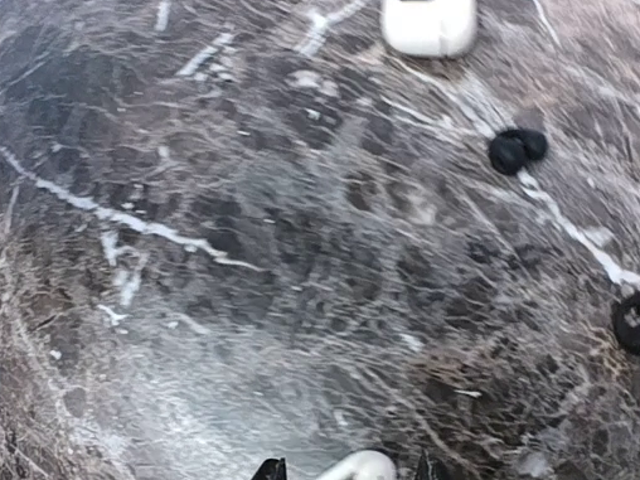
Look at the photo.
Prompt: Operator check: the white pebble-shaped charging case at (427,5) left or right of TCP?
Response: right

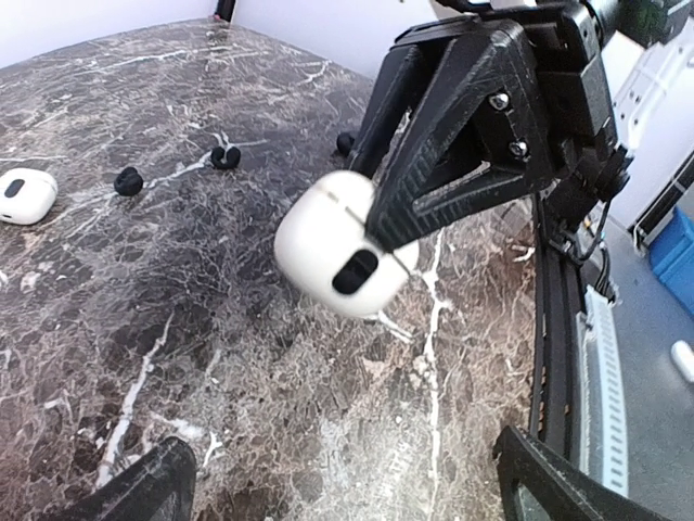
Prompt: Operator check: the charging case at (27,190) left or right of TCP?
Response: left

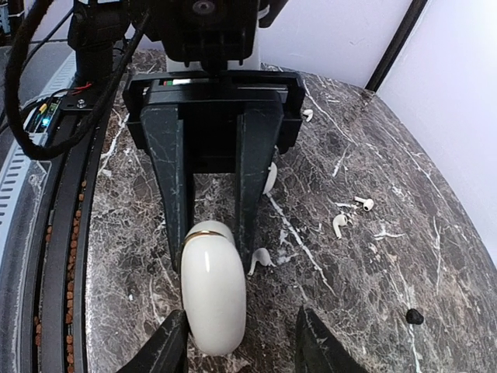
Prompt: Operator check: the white earbud at (368,203) left or right of TCP?
Response: right

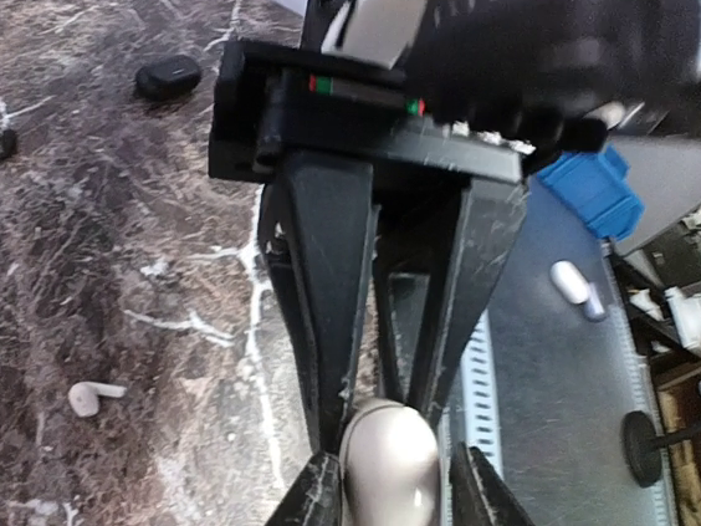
Prompt: Operator check: the white stemmed earbud at (83,394) left or right of TCP?
Response: left

